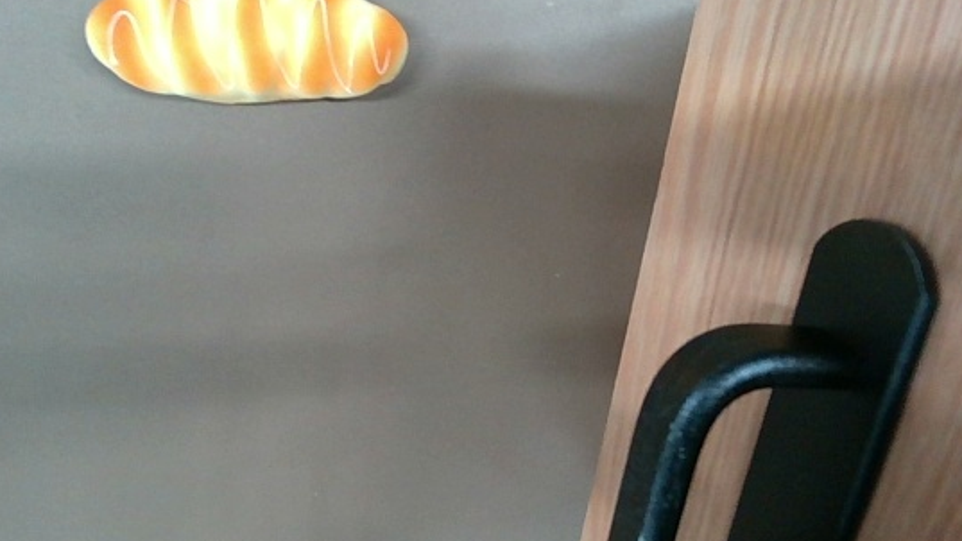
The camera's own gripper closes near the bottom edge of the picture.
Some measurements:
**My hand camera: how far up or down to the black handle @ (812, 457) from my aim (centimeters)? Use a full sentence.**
Measured in the wrist cam image, the black handle @ (812, 457)'s vertical distance from the end effector's aim line is 2.7 cm up.

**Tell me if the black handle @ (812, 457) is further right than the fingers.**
Yes

